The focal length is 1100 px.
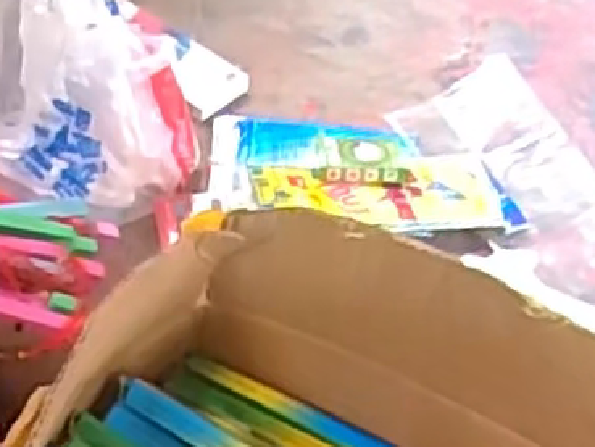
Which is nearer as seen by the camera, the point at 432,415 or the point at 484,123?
the point at 432,415

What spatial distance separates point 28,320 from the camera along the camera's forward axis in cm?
73.1

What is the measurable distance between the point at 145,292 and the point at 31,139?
0.333 m

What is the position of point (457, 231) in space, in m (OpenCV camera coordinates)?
(0.158, 0.009, 1.140)

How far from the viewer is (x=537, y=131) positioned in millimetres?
1235

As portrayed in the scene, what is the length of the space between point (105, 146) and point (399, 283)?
15.28 inches

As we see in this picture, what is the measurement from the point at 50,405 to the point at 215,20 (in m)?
0.793

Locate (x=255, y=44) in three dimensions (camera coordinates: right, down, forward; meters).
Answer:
(-0.051, -0.213, 1.326)

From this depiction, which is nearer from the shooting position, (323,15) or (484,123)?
(484,123)

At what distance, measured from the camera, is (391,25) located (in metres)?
1.388

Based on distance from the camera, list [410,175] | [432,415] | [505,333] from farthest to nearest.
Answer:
[410,175] > [432,415] > [505,333]

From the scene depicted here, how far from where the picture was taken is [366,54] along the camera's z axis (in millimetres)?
1341

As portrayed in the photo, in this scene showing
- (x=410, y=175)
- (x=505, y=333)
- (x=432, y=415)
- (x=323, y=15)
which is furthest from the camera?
(x=323, y=15)

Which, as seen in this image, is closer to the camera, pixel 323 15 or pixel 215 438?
pixel 215 438

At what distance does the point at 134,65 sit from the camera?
1039mm

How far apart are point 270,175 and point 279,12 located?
1.048 ft

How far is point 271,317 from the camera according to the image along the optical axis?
83.9 centimetres

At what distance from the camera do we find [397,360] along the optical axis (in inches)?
32.54

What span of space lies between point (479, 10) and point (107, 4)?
0.571m

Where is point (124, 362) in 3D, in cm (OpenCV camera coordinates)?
(-12.9, 10.4, 81.6)

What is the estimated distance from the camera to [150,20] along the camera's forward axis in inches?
50.95

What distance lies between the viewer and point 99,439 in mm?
747

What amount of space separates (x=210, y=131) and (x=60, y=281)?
462 mm
